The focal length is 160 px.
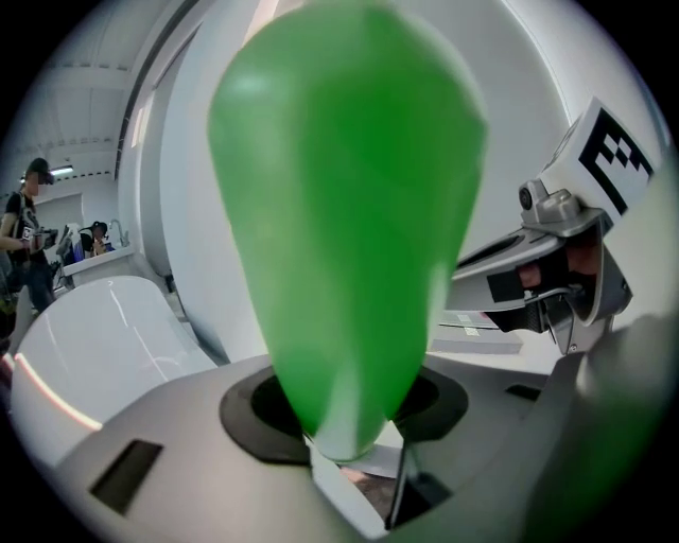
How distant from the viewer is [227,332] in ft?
1.112

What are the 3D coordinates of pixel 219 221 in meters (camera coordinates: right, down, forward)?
(-0.275, -0.110, 0.303)

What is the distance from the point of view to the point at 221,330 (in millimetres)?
323

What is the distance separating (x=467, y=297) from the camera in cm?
9.5

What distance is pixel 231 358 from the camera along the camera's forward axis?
341 millimetres

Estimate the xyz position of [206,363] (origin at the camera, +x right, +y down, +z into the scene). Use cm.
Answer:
(-27.7, 19.4, 24.3)

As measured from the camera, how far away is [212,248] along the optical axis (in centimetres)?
30.0

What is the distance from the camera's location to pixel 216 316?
31.5 centimetres

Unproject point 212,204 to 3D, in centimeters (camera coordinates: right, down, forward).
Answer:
(-28.1, -14.4, 28.2)

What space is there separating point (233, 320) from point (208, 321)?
0.064 meters

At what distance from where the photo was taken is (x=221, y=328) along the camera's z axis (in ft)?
1.060

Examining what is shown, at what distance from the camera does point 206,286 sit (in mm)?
293

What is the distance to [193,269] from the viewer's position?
27.9 cm
